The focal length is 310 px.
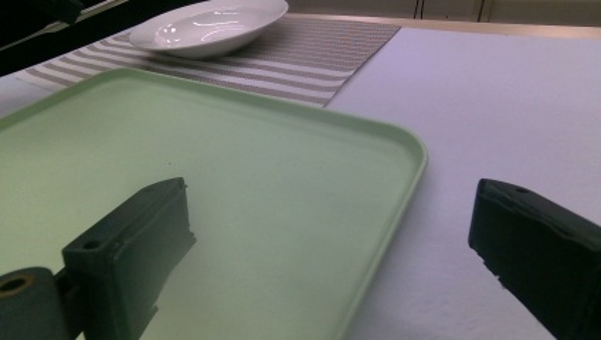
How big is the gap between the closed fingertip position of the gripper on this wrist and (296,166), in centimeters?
10.2

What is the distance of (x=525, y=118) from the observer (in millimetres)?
233

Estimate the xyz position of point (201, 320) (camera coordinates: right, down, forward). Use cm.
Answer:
(-4.7, 7.2, 14.6)

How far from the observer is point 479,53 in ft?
1.047

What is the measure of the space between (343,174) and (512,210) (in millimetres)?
129

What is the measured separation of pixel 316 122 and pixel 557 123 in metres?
0.176

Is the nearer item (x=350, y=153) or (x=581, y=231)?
(x=581, y=231)

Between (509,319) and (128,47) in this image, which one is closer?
(509,319)

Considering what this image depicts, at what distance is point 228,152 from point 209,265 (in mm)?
94

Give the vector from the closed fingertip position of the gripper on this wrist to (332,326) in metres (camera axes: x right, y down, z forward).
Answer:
(0.006, 0.064, 0.025)

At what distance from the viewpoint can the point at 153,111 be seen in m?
0.295

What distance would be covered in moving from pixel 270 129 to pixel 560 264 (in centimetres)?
20.6

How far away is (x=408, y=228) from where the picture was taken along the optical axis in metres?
0.173

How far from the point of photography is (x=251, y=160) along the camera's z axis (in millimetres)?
224

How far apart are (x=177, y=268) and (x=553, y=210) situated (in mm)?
164

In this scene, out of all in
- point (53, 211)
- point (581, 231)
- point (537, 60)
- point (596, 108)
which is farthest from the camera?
point (537, 60)

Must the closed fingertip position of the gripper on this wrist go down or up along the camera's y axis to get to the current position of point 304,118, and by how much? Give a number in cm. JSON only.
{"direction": "up", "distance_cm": 4.8}

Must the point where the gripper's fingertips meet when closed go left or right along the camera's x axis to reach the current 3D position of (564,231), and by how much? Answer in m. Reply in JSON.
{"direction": "right", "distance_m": 0.047}

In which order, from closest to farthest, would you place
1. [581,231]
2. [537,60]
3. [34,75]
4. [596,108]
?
1. [581,231]
2. [596,108]
3. [537,60]
4. [34,75]

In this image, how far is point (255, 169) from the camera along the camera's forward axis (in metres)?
0.217

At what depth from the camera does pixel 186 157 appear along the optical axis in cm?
23.4

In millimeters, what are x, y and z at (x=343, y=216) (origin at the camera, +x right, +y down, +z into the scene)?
(25, 27, 180)

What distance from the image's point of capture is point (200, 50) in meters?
0.348

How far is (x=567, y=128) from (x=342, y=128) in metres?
0.160

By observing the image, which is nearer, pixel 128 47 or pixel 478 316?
pixel 478 316

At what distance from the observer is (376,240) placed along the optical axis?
0.165 m

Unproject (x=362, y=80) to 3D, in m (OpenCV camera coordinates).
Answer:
(0.061, -0.088, 0.303)
